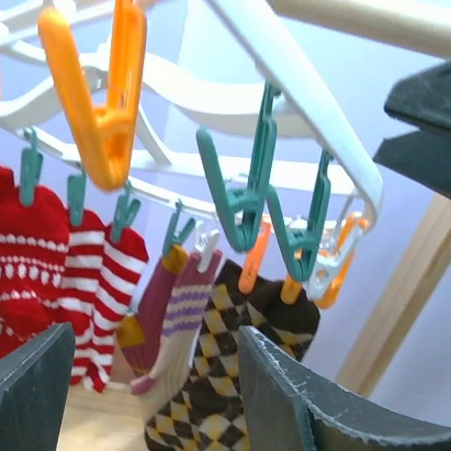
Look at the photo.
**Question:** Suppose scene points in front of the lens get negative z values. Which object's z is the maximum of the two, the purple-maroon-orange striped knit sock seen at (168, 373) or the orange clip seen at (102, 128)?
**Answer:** the orange clip

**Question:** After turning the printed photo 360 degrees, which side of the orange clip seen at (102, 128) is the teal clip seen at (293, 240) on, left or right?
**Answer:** right

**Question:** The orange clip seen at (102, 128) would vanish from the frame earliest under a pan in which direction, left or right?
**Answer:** right

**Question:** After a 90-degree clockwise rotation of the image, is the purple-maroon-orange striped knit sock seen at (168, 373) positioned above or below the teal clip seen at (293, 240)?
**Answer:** above

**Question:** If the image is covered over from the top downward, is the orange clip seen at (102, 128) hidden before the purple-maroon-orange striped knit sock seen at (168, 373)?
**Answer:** yes

